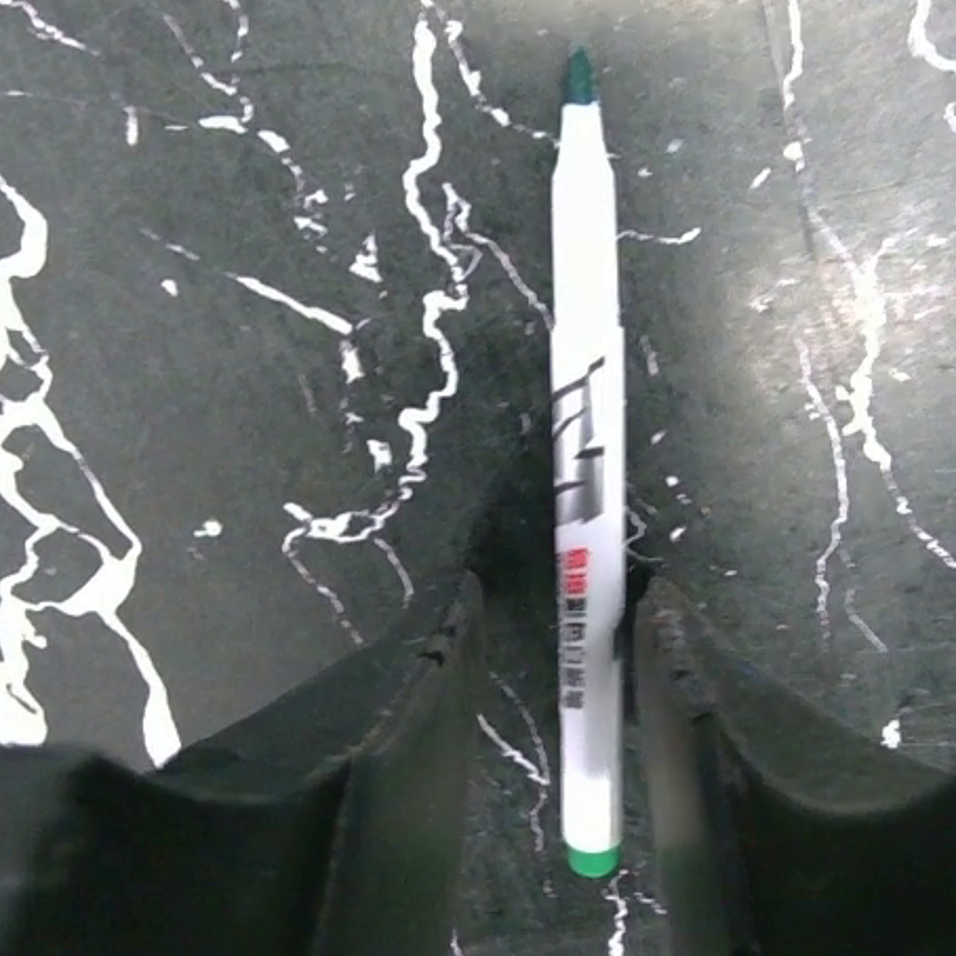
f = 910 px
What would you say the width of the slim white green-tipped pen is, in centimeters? approx. 1 cm
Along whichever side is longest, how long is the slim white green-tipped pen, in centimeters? approx. 13 cm
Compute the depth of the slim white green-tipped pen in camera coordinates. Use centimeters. approx. 13 cm
